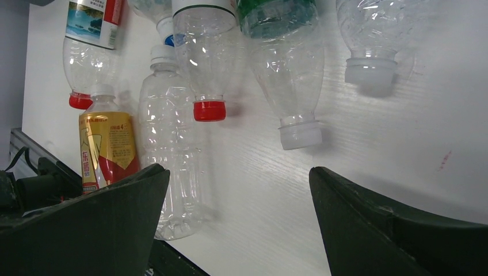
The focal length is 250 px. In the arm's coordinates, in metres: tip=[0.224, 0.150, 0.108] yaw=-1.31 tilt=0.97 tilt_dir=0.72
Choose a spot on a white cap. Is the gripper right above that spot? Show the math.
White cap: at (299, 135)
Spot straight below the gripper: (298, 152)
Offset right in the image: about 0.015 m
Offset up in the image: about 0.018 m
Image right, in the arm's axes = (cos(yaw), sin(yaw)) = (cos(-1.31), sin(-1.31)) = (0.258, -0.966)
Image up, in the arm's axes = (-sin(yaw), cos(yaw)) = (0.966, 0.258)
Move = offset right * image right + offset up * image up = 0.015 * (0.258, -0.966) + 0.018 * (0.966, 0.258) = (0.021, -0.010) m
Target = tip + move = (0.224, 0.150) + (0.021, -0.010) = (0.245, 0.140) m
Length of the move = sqrt(0.021^2 + (-0.010)^2) = 0.023 m
Lined up (within 0.02 m)? 0.023 >= 0.02, so no
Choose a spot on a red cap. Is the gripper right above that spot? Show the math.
Red cap: at (209, 110)
Spot straight below the gripper: (298, 152)
Offset right in the image: about -0.076 m
Offset up in the image: about 0.040 m
Image right, in the arm's axes = (cos(yaw), sin(yaw)) = (cos(-1.31), sin(-1.31)) = (0.258, -0.966)
Image up, in the arm's axes = (-sin(yaw), cos(yaw)) = (0.966, 0.258)
Move = offset right * image right + offset up * image up = -0.076 * (0.258, -0.966) + 0.040 * (0.966, 0.258) = (0.019, 0.084) m
Target = tip + move = (0.224, 0.150) + (0.019, 0.084) = (0.243, 0.234) m
Length of the move = sqrt(0.019^2 + 0.084^2) = 0.086 m
Lined up (within 0.02 m)? 0.086 >= 0.02, so no
